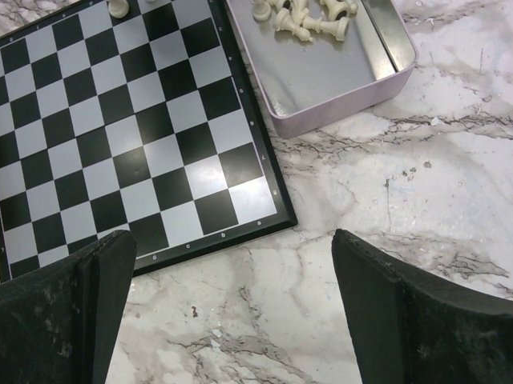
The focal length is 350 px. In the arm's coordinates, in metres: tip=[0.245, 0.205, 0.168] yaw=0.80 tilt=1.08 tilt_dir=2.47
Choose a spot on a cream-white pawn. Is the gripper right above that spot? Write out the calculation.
Cream-white pawn: pixel (335, 27)
Going straight down, the gripper lands at: (272, 250)
Error right in the picture ≈ 0.061 m
Error up in the picture ≈ 0.187 m
Picture right, in the arm's axes = (cos(yaw), sin(yaw)) = (cos(0.80), sin(0.80)) = (0.697, 0.717)
Picture up, in the arm's axes = (-sin(yaw), cos(yaw)) = (-0.717, 0.697)
Move = error right × picture right + error up × picture up = 0.061 × (0.697, 0.717) + 0.187 × (-0.717, 0.697) = (-0.092, 0.174) m
Target = tip + move = (0.245, 0.205) + (-0.092, 0.174) = (0.153, 0.379) m
Distance to move = √((-0.092)² + 0.174²) = 0.197 m
Lined up (within 0.02 m)? 0.197 ≥ 0.02, so no
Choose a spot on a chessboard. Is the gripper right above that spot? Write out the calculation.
Chessboard: pixel (125, 142)
Going straight down, the gripper lands at: (272, 250)
Error right in the picture ≈ -0.131 m
Error up in the picture ≈ 0.099 m
Picture right, in the arm's axes = (cos(yaw), sin(yaw)) = (cos(0.80), sin(0.80)) = (0.697, 0.717)
Picture up, in the arm's axes = (-sin(yaw), cos(yaw)) = (-0.717, 0.697)
Move = error right × picture right + error up × picture up = -0.131 × (0.697, 0.717) + 0.099 × (-0.717, 0.697) = (-0.162, -0.025) m
Target = tip + move = (0.245, 0.205) + (-0.162, -0.025) = (0.083, 0.180) m
Distance to move = √((-0.162)² + (-0.025)²) = 0.164 m
Lined up (within 0.02 m)? 0.164 ≥ 0.02, so no
